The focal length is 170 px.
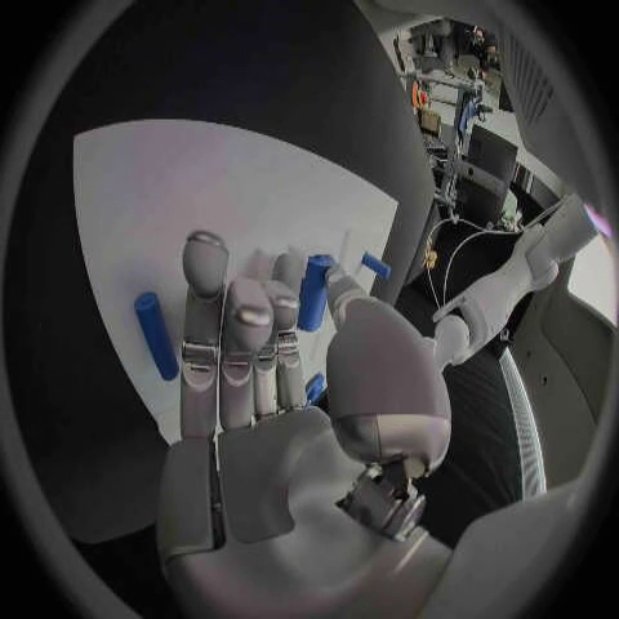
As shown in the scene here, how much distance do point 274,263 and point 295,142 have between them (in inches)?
3.13

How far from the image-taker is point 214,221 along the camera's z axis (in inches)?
3.70

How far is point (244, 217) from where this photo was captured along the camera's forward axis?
107mm

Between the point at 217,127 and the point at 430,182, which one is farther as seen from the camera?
the point at 430,182

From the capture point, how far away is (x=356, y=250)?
8.81 inches

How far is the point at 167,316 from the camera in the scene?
0.094m

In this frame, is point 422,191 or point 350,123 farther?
point 422,191

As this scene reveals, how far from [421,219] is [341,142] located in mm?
483

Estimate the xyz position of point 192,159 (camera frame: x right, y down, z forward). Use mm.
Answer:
(-61, -65, 69)

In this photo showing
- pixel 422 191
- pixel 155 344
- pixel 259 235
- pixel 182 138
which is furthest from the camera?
pixel 422 191

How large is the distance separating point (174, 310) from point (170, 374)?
0.036 metres

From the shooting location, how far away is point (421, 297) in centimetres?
248.8

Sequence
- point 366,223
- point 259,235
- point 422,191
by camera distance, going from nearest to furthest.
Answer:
point 259,235, point 366,223, point 422,191

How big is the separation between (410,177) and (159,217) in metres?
0.396

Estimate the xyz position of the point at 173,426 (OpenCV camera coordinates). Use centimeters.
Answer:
(-13.5, 9.7, 13.3)

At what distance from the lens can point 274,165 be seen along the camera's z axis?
10.4 centimetres

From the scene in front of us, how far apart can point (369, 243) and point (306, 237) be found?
0.133 m

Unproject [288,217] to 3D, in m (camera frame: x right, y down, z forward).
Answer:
(-0.013, -0.059, 0.131)

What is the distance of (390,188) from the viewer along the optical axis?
23.1 centimetres

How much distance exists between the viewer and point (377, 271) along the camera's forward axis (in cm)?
22.5

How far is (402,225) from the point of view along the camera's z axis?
342 millimetres

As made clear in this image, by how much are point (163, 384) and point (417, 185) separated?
513mm
